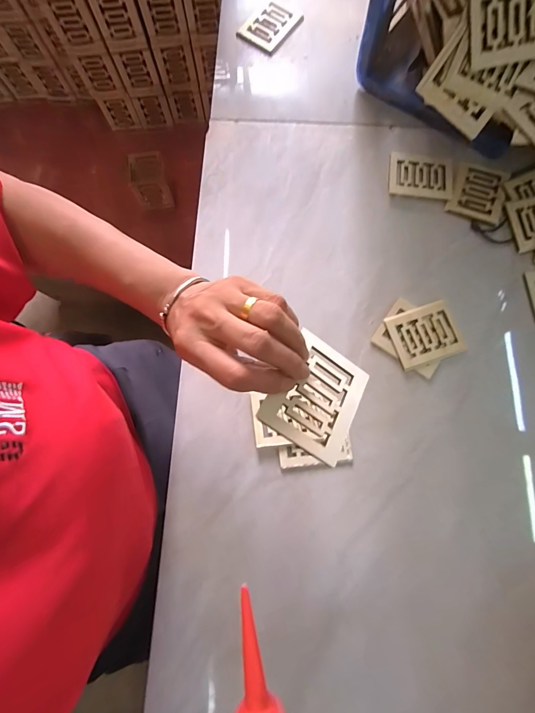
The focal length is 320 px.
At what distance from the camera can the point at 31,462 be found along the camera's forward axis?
0.624ft

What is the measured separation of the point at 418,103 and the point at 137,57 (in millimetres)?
494

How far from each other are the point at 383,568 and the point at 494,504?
0.14m

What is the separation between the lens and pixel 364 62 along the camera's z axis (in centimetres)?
40.6

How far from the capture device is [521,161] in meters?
0.42

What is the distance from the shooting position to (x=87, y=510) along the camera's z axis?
213 millimetres

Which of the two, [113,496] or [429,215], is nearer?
[113,496]

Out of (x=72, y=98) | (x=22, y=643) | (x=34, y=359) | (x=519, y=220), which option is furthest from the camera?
(x=72, y=98)

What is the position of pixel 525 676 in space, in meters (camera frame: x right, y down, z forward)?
(0.257, 0.320, 0.318)

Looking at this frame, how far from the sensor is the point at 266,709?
0.17m

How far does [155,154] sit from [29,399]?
0.59 metres

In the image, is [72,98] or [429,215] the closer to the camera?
[429,215]

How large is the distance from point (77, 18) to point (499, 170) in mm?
671

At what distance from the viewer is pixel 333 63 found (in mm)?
449

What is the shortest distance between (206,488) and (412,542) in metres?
0.23

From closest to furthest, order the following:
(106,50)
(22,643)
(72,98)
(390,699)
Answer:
1. (22,643)
2. (390,699)
3. (106,50)
4. (72,98)

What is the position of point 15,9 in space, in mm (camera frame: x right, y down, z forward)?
(-437, -603, 553)

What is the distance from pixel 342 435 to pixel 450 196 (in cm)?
36.1

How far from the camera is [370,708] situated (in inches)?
12.18

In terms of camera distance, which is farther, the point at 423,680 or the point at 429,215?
the point at 429,215

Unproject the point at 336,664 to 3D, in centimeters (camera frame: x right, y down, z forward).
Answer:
(6.7, 30.0, 31.0)

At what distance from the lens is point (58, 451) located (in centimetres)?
20.5

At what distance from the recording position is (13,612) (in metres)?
0.17
